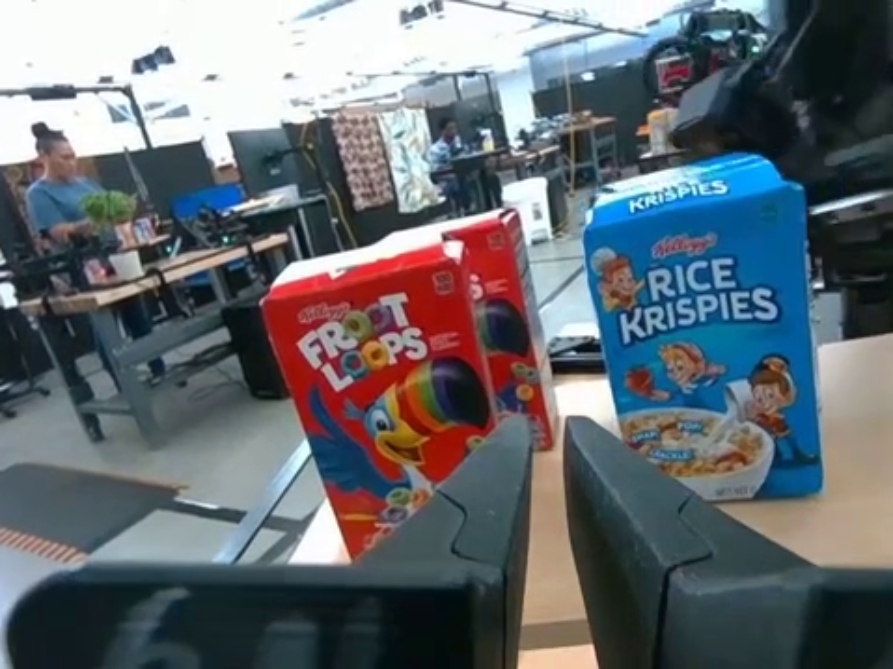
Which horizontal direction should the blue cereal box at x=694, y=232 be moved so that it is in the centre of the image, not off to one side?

Left.

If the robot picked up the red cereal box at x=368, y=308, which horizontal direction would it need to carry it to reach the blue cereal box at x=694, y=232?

Right.

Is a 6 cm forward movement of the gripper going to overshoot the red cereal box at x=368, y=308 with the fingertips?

No.

